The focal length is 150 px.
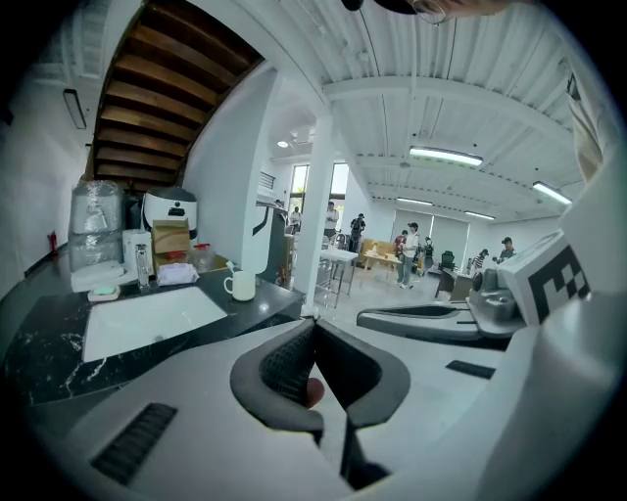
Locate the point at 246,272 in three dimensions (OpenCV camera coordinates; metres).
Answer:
(-0.274, 0.100, 0.572)

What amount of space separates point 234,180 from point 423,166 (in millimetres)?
3534

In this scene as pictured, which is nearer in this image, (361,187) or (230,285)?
(230,285)

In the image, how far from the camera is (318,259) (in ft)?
6.61

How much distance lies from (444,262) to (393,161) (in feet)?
15.07

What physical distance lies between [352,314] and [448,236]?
520.8cm

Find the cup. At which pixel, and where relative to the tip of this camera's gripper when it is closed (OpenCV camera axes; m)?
(241, 285), offset (-0.272, 0.084, 0.396)

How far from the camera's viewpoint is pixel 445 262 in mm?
4668

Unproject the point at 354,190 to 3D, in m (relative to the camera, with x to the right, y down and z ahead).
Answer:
(1.313, -1.872, 4.508)

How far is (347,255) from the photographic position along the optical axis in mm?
2422

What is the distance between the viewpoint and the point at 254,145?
103.9cm

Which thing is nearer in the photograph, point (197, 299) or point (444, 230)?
point (197, 299)

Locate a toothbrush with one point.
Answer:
(229, 266)

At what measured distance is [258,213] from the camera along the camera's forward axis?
1539mm

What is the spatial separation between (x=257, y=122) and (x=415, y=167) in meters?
3.20

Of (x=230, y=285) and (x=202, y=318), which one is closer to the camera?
(x=202, y=318)

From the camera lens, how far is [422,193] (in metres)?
4.13

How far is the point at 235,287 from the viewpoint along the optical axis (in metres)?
0.51

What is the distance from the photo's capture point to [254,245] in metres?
1.55
